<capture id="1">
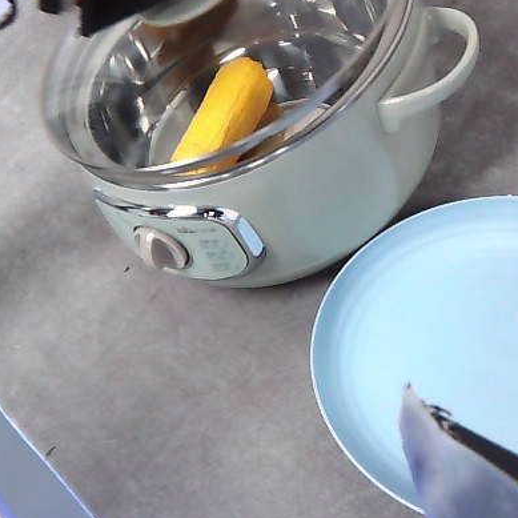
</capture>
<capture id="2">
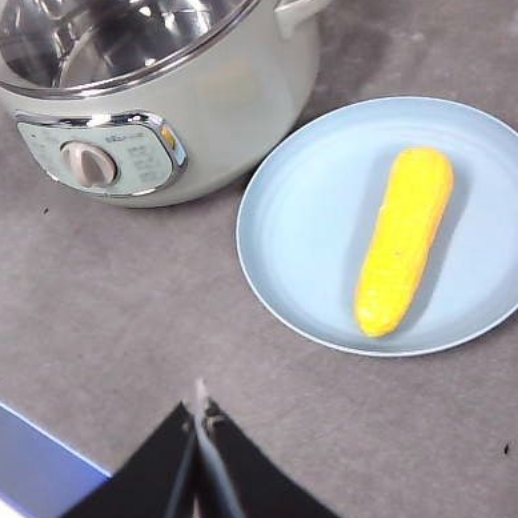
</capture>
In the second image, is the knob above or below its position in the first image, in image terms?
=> above
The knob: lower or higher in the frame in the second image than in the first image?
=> higher
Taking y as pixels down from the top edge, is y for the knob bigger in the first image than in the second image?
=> yes
